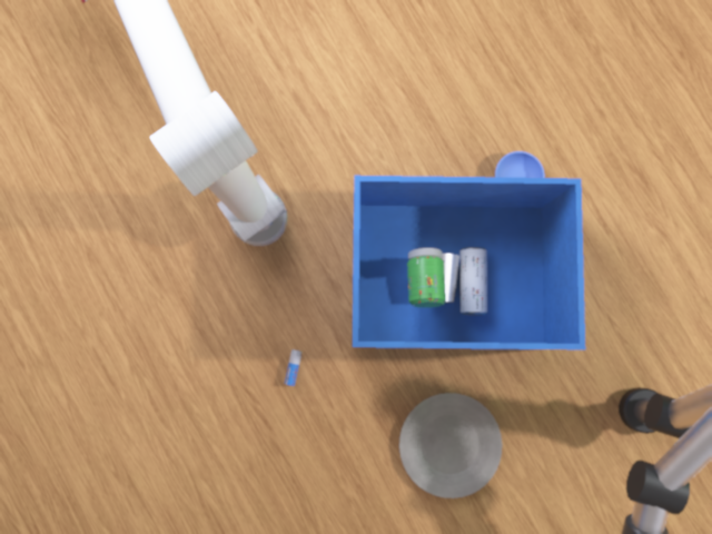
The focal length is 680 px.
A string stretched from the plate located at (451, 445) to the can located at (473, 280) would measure 0.33 m.
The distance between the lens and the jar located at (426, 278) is 1.23 m.
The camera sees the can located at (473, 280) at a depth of 1.35 m.
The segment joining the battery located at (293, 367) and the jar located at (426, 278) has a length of 0.34 m.
